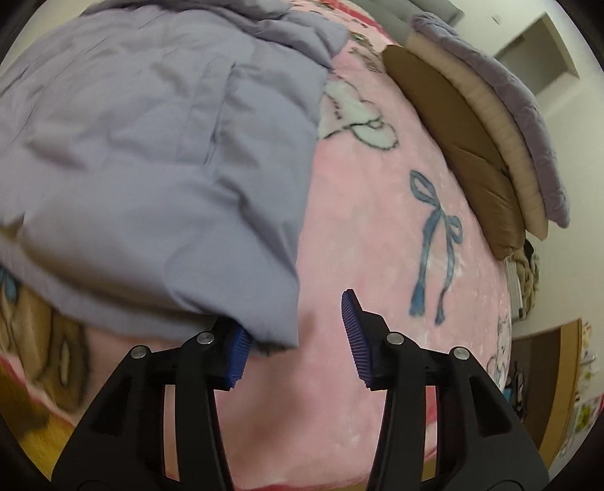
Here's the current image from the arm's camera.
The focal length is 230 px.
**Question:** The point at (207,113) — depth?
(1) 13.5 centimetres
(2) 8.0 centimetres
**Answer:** (1) 13.5 centimetres

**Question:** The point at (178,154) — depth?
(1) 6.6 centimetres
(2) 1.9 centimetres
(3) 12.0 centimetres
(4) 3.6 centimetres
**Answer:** (3) 12.0 centimetres

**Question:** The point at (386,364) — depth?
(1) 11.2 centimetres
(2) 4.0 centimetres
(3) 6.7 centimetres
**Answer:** (3) 6.7 centimetres

